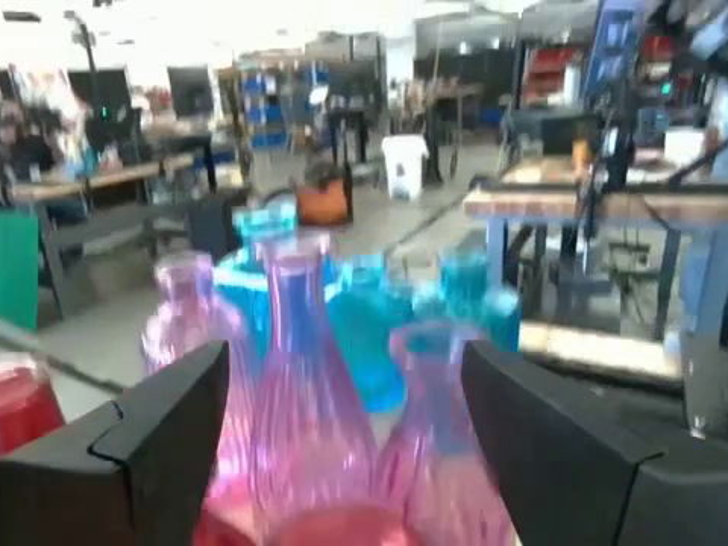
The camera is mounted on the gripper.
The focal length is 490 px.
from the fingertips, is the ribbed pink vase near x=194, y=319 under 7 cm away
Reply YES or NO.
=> NO
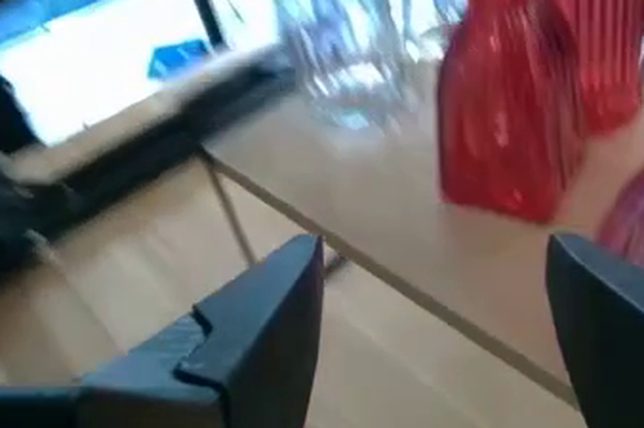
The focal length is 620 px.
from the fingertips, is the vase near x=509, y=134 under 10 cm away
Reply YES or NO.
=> NO
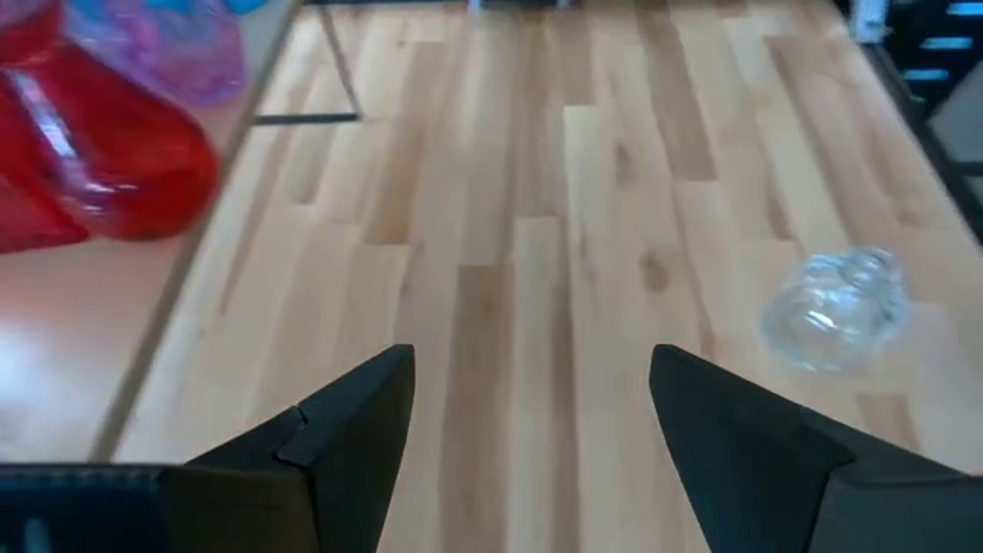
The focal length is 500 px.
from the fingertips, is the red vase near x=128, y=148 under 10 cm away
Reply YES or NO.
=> NO
